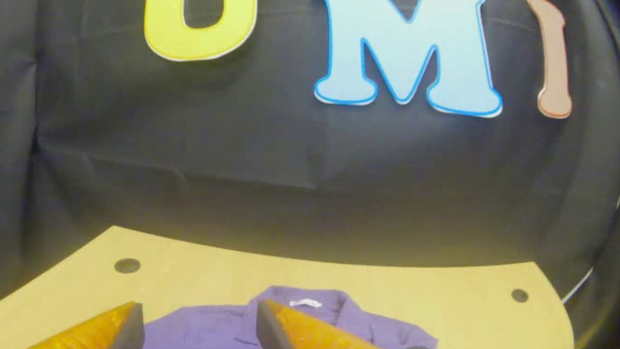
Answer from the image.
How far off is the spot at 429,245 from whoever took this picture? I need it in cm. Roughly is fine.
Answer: It's about 60 cm away.
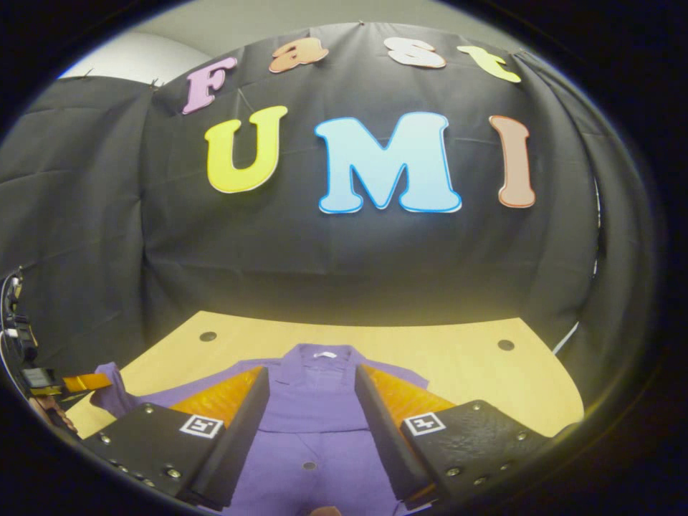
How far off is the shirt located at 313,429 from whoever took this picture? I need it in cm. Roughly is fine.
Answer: It's about 25 cm away.
